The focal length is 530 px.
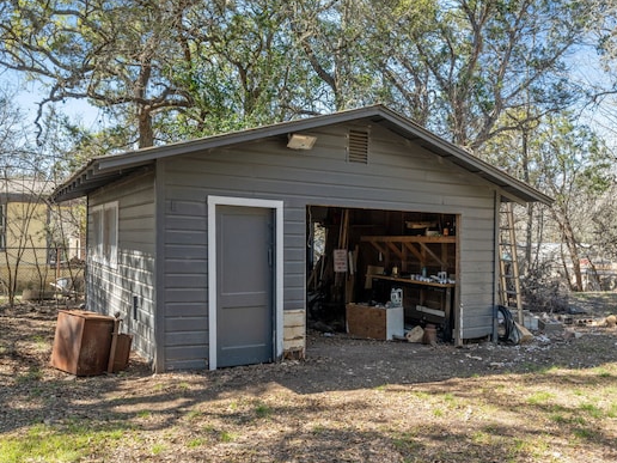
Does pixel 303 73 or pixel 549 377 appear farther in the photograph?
pixel 303 73

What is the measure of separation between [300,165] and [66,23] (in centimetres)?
894

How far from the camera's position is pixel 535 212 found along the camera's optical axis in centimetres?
2251

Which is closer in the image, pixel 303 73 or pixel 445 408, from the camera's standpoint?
pixel 445 408

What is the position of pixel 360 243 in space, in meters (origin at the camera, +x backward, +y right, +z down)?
(-11.28, 1.11, 0.25)

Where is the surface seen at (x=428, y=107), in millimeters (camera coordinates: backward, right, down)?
(-15442, 3528, -3650)

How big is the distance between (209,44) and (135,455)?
11.6 meters

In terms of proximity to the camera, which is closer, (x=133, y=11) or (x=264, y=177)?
(x=264, y=177)

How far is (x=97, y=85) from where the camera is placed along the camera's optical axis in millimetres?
12222

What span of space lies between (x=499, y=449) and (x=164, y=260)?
3.92 meters

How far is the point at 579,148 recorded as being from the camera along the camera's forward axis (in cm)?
1852

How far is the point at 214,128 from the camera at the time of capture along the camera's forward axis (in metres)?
12.3

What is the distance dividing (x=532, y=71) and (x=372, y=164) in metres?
10.1

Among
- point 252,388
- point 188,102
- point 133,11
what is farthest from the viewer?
point 188,102

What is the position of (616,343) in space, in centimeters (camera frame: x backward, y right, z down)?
(-847, 501, 183)

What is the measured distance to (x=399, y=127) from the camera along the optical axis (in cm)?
732

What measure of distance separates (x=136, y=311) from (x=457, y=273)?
4.76 m

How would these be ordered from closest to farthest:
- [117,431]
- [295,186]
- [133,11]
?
[117,431] → [295,186] → [133,11]

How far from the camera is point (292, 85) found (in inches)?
542

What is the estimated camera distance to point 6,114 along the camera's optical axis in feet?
37.8

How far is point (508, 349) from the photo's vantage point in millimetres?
7997

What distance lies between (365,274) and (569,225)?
11545 mm

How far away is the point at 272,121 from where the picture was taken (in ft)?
43.8
